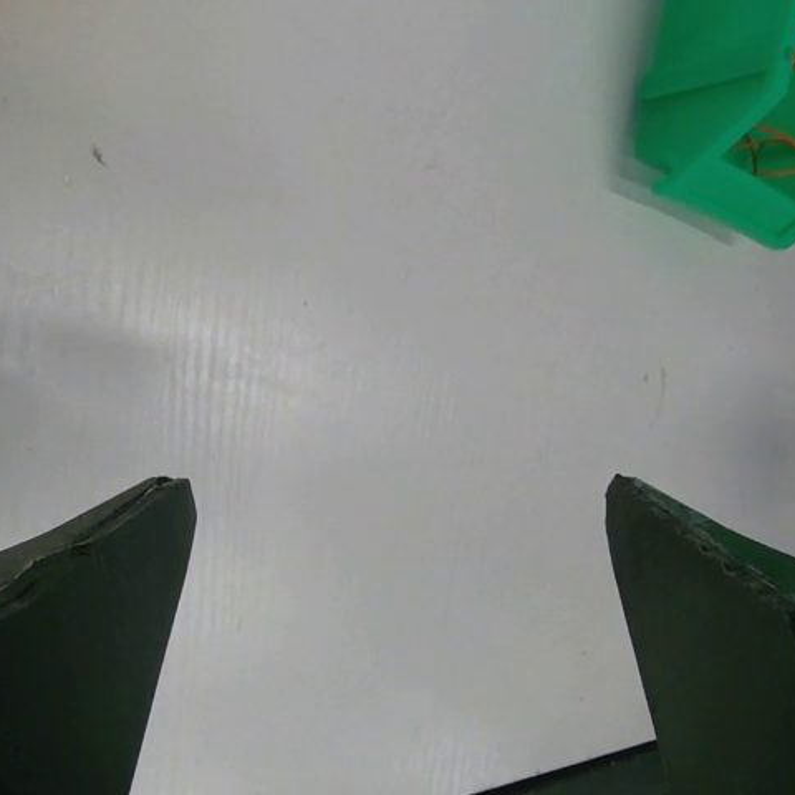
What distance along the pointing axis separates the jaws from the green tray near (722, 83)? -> Approximately 241 millimetres
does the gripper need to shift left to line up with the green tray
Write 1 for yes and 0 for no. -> 0
